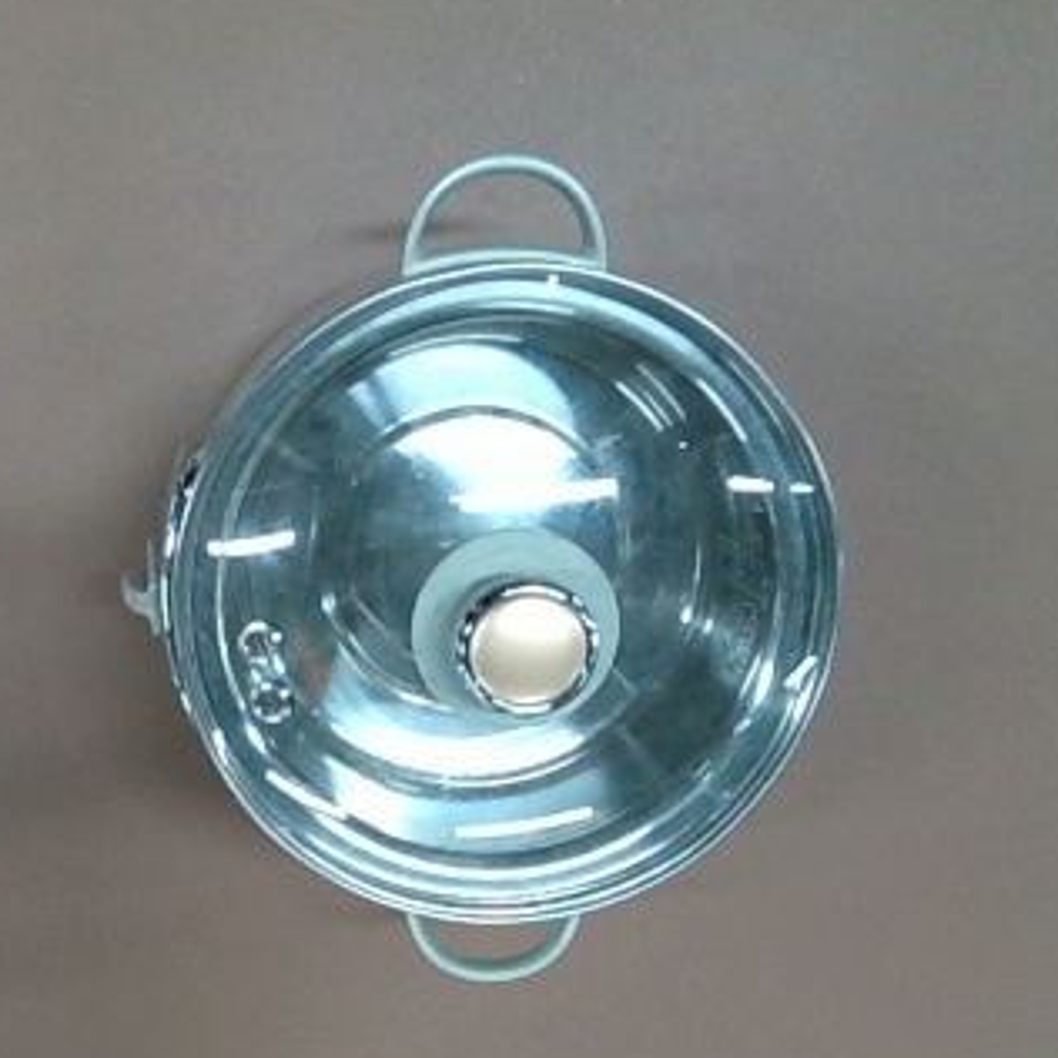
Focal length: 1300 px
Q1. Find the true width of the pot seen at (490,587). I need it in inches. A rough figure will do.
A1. 9 in

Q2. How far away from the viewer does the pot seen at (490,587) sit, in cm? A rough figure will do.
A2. 41 cm

